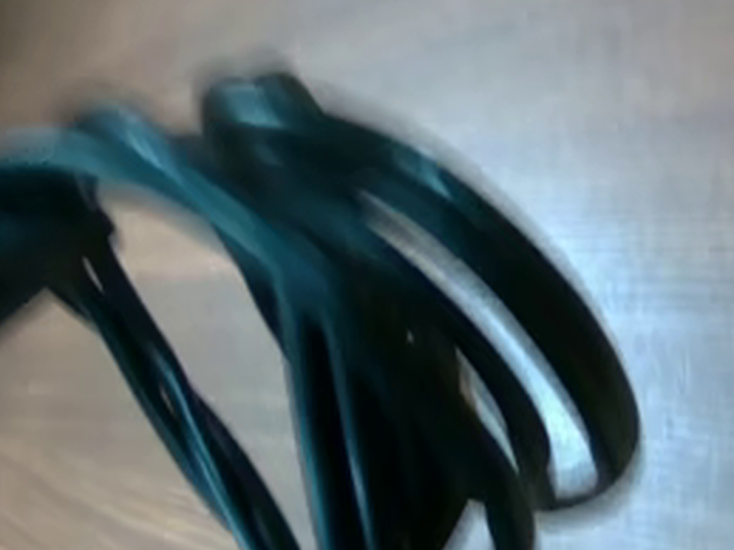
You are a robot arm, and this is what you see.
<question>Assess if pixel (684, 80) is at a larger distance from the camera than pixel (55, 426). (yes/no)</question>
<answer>no</answer>
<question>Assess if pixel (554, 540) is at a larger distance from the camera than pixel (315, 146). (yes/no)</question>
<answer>yes</answer>
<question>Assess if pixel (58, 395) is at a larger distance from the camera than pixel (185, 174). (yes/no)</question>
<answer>yes</answer>
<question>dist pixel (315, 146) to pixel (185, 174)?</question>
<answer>That's roughly 1.8 cm.</answer>
